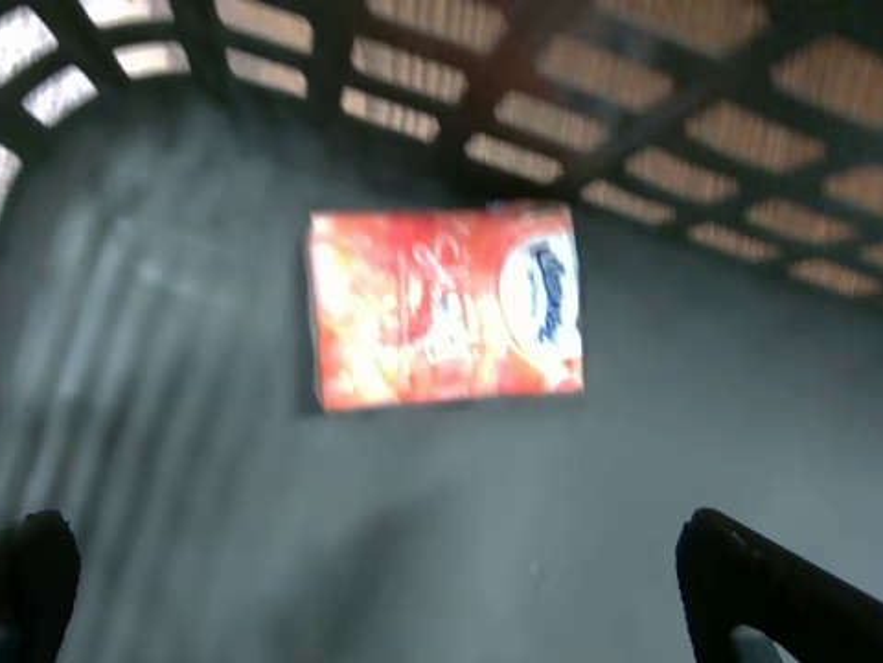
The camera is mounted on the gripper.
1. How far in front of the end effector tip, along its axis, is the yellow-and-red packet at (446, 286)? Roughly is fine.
8 centimetres from the fingertips.
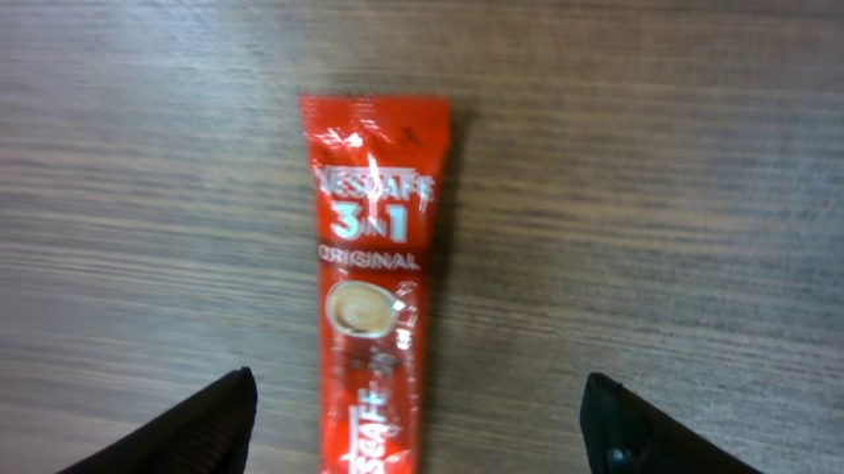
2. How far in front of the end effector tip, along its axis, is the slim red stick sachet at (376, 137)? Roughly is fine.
3 centimetres from the fingertips.
